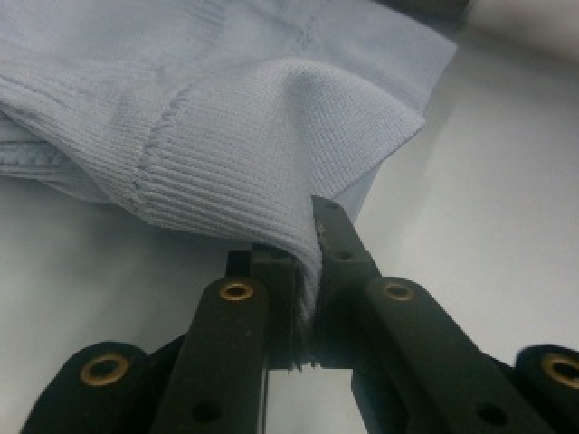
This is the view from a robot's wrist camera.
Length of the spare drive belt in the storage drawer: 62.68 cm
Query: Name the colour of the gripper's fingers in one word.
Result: Black
Query: What distance is the pale blue knit cloth at (172, 116) from the camera at in m?
Result: 0.089
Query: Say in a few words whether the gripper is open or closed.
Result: Closed on some fabric
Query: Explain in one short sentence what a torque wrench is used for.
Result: A torque wrench tightens a nut or bolt to a specific torque.
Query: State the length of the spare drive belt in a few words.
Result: 62.68 cm
Query: Does the surface at (286, 299) appear deeper in the image than the surface at (2, 261)? (yes/no)
Result: No.
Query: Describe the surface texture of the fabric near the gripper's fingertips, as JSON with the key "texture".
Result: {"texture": "ribbed"}
